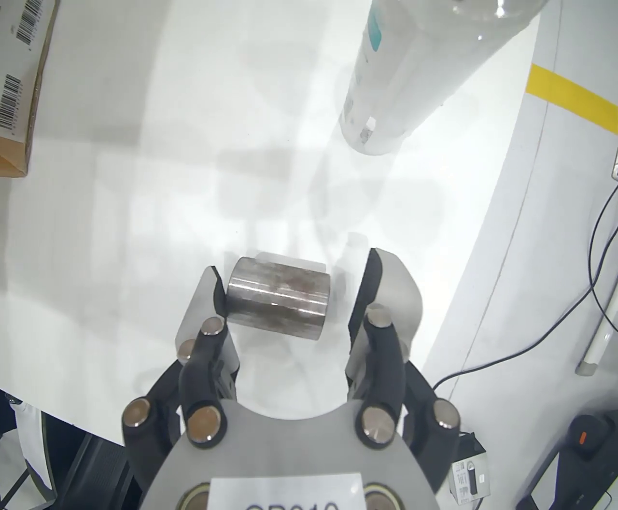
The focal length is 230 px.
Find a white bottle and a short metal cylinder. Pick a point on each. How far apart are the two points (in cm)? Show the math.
White bottle: at (405, 81), depth ≈ 7.1 cm
Short metal cylinder: at (278, 299), depth ≈ 11.3 cm
Gap across the image ≈ 8.9 cm
Depth gap = 11.3 − 7.1 = 4.2 cm
Total distance = √(gap across the image² + depth gap²) = √(8.9² + 4.2²) = 9.8 cm
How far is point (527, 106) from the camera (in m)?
0.623
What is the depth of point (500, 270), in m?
0.706
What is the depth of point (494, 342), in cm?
74.3
